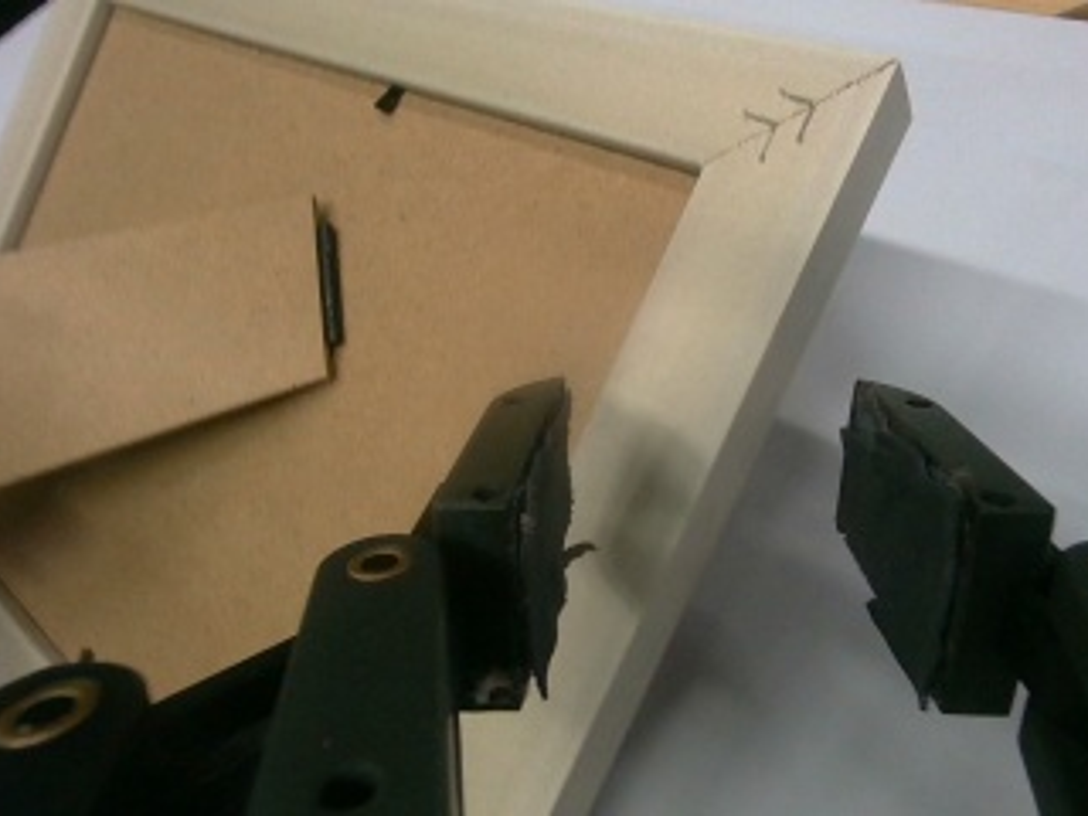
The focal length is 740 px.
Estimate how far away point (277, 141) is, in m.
0.172
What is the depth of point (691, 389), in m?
0.115
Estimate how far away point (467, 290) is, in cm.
14.3
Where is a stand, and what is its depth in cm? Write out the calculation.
Pixel: (100, 358)
Endpoints: (90, 240), (131, 443)
Span in the image = √((131 - 90)² + (443 - 240)²) = 207 px
Actual span ≈ 4.5 cm
Distance = focal length · actual span / span in the image = 740 · 4.5 / 207 = 16.1 cm
